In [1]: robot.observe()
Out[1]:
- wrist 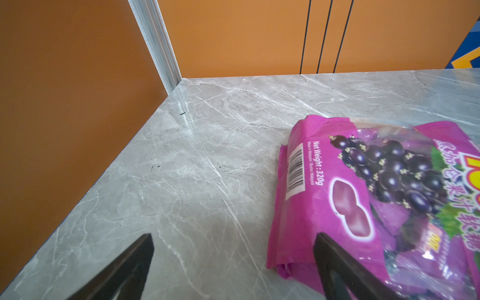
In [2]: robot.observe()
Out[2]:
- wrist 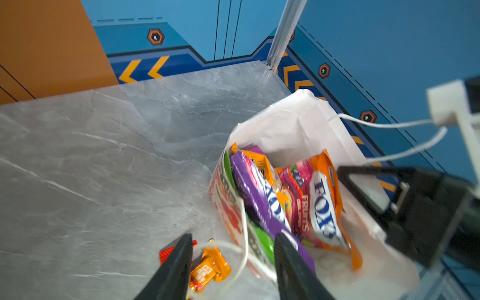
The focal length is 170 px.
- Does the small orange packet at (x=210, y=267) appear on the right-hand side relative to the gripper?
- No
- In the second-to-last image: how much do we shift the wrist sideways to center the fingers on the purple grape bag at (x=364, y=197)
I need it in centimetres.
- Right: 9.5 centimeters
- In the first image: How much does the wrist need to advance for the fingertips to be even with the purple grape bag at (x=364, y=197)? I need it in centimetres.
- 3.0 centimeters
